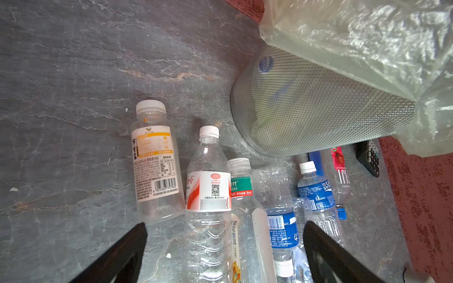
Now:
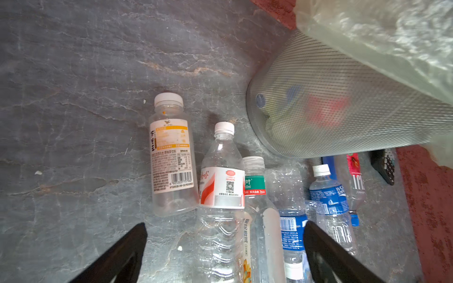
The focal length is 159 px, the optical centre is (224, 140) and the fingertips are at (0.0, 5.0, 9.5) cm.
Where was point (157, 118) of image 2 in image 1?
[139, 126]
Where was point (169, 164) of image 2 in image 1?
[152, 171]
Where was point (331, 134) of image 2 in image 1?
[311, 132]
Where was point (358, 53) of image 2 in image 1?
[318, 57]
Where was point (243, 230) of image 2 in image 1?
[231, 232]
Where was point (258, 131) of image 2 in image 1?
[244, 132]
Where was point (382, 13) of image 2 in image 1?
[334, 19]
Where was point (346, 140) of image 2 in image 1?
[325, 135]
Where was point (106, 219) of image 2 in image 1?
[89, 232]
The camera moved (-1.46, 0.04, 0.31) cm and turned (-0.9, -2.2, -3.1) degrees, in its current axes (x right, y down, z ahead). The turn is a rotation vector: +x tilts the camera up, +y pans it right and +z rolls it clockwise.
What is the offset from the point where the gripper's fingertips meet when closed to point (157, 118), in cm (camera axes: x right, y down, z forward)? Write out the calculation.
In image 1: (139, 126)
Lens distortion: small
With the camera's turn undone = (139, 126) rotated by (0.9, 2.2, 3.1) degrees = (147, 119)
Disparity in x = 147 − 157 = -10 px
Pixels from centre = 147 − 224 = -77 px
Depth = (focal length × move right − pixels from centre × move ahead) / disparity = (159 × (-1.46) − (-77) × 0.31) / (-10) = (-232.14 − (-23.87)) / (-10) = -208.27 / (-10) = 20.8 cm
Right of the camera ≈ -8.8 cm
Down from the camera ≈ -2.7 cm
From the fingertips = (right, down, depth) − fingertips = (-8.8, -2.7, 20.8) − (0.0, 5.0, 9.5) = (-8.8, -7.7, 11.3) cm
Between the fingers? no
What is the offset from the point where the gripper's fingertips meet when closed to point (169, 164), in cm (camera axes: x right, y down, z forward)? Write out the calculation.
In image 1: (152, 171)
Lens distortion: small
With the camera's turn undone = (152, 171) rotated by (0.9, 2.2, 3.1) degrees = (158, 164)
Disparity in x = 158 − 169 = -11 px
Pixels from centre = 158 − 224 = -66 px
Depth = (focal length × move right − pixels from centre × move ahead) / disparity = (159 × (-1.46) − (-66) × 0.31) / (-11) = (-232.14 − (-20.46)) / (-11) = -211.68 / (-11) = 19.2 cm
Right of the camera ≈ -6.7 cm
Down from the camera ≈ 2.7 cm
From the fingertips = (right, down, depth) − fingertips = (-6.7, 2.7, 19.2) − (0.0, 5.0, 9.5) = (-6.7, -2.3, 9.7) cm
Between the fingers? no
